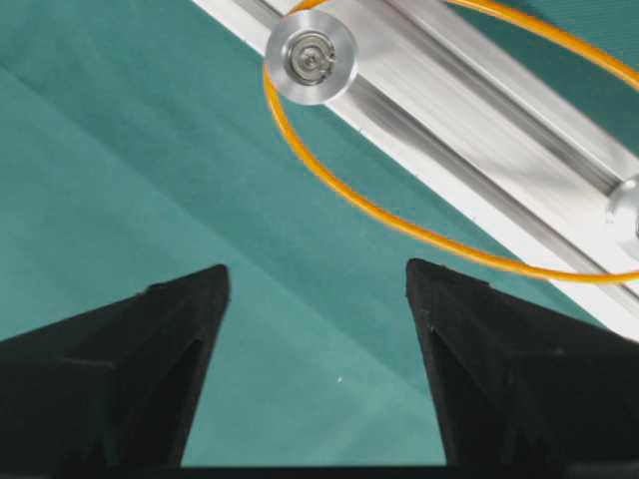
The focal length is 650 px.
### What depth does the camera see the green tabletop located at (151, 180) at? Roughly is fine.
32 centimetres

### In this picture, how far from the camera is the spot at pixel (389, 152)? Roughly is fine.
27 centimetres

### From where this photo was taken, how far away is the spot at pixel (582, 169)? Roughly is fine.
26 centimetres

